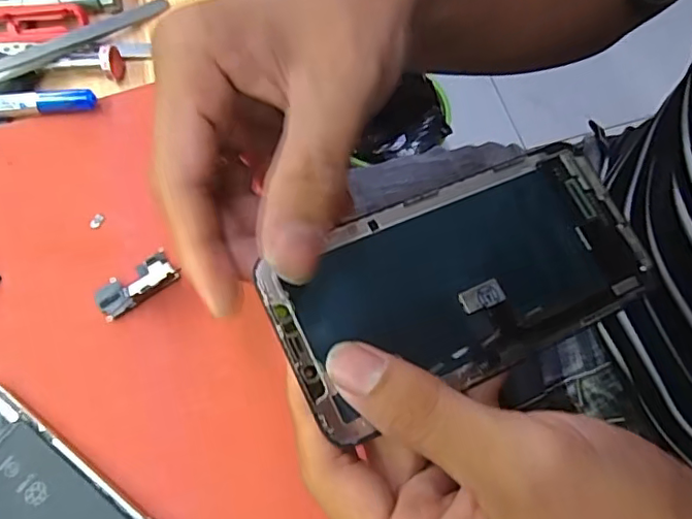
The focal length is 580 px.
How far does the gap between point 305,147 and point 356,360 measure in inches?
2.58

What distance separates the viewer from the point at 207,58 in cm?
17.5

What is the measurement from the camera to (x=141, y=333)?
0.795ft

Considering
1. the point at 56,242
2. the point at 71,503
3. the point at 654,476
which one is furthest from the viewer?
the point at 56,242

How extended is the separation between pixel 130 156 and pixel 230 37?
4.79 inches

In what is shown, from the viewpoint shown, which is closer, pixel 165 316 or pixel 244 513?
pixel 244 513

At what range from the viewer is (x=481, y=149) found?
0.48m

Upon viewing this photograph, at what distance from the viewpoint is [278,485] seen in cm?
22.5

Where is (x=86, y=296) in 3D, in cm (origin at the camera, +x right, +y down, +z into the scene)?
(-11.4, 1.6, 25.2)

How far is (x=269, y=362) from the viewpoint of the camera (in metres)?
0.24

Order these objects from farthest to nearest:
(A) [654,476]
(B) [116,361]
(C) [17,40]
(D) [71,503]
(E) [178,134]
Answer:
1. (C) [17,40]
2. (B) [116,361]
3. (D) [71,503]
4. (E) [178,134]
5. (A) [654,476]

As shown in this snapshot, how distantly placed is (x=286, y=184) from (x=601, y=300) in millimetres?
123

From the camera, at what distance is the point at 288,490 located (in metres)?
0.22

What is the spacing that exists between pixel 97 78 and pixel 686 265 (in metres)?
0.33

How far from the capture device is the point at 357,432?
178 millimetres

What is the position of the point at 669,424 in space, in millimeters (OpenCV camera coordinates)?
(183, 94, 331)

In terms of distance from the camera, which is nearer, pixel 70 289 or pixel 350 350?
pixel 350 350

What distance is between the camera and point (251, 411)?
23.5 centimetres

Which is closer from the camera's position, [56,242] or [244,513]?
[244,513]

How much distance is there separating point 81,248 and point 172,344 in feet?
0.22

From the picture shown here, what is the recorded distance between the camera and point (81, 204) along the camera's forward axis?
0.27m

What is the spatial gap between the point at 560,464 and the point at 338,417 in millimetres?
65

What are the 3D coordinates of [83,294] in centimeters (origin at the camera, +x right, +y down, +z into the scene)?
(-11.5, 1.5, 25.2)
